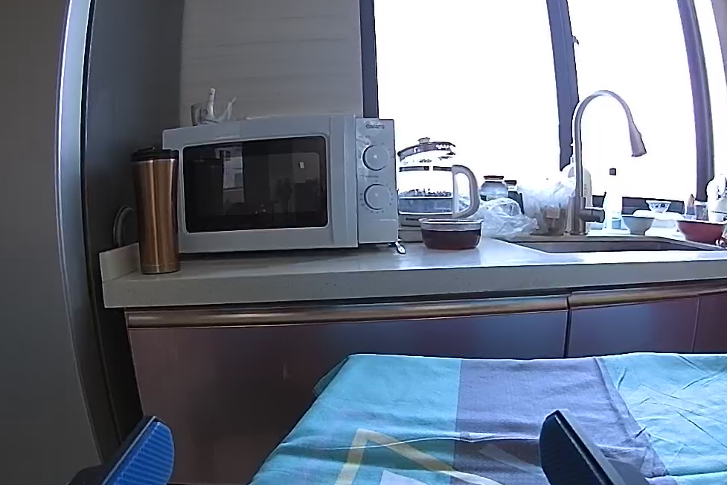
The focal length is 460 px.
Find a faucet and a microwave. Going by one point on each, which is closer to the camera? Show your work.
Faucet: pixel (581, 213), depth ≈ 118.9 cm
Microwave: pixel (308, 179), depth ≈ 82.0 cm
Comparison: 82.0 < 118.9
Answer: microwave
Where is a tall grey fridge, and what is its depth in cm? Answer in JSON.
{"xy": [2, 31], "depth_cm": 45.8}
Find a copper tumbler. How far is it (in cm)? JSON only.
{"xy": [155, 169], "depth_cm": 66.7}
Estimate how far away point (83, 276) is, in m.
0.600
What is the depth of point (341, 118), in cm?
77.8
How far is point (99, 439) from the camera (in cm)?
60.5
